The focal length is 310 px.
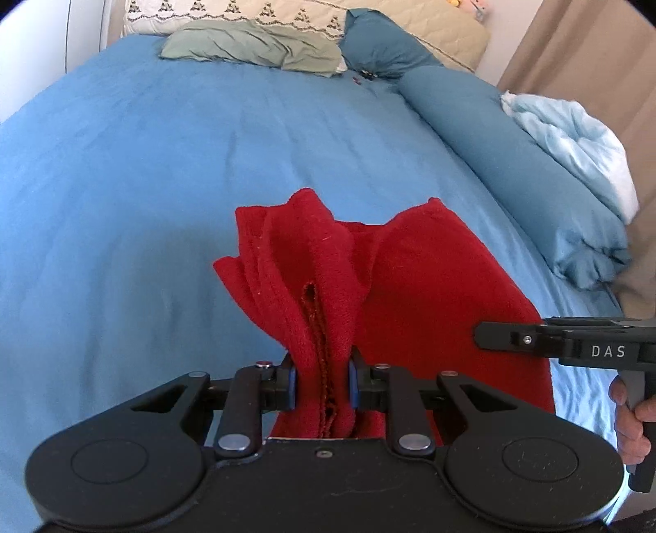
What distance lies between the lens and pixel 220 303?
0.262 meters

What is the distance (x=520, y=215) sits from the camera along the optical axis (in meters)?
0.583

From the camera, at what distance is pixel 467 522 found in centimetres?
3.8

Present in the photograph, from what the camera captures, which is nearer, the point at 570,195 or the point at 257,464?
the point at 257,464

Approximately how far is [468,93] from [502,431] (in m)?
0.981

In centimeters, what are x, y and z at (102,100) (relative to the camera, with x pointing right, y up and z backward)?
(-45.7, 38.5, -40.7)

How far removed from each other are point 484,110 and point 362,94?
378 millimetres

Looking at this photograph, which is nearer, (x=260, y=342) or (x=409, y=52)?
(x=260, y=342)

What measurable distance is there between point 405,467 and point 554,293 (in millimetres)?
598

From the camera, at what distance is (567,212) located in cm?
48.7

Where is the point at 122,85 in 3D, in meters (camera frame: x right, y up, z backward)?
(-0.468, 0.466, -0.466)

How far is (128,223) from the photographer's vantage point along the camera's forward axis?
10.88 inches

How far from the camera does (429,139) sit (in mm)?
728

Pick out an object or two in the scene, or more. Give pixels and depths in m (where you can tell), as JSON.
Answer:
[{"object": "blue bed sheet", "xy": [123, 185], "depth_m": 0.305}, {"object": "teal bolster", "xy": [513, 164], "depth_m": 0.588}, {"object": "red knit garment", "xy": [410, 287]}, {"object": "pale blue duvet", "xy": [574, 140]}]

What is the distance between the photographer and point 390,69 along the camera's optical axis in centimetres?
103.1

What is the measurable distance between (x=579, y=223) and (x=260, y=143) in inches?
25.42

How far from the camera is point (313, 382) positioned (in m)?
0.123

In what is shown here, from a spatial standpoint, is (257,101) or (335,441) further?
(257,101)
